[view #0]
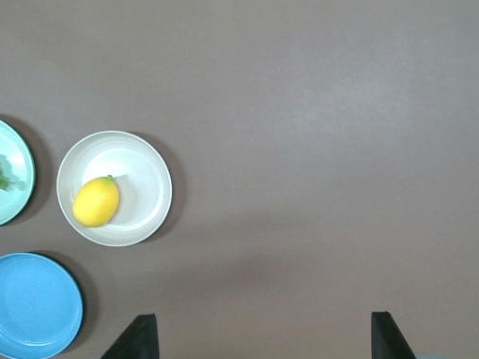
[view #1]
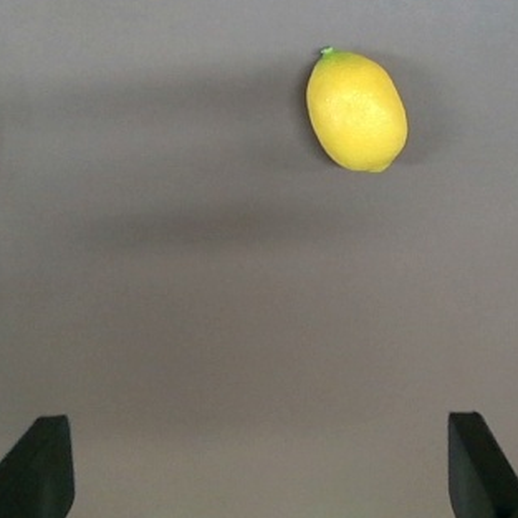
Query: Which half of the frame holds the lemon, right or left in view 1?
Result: Right.
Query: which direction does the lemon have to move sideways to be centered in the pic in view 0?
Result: Right.
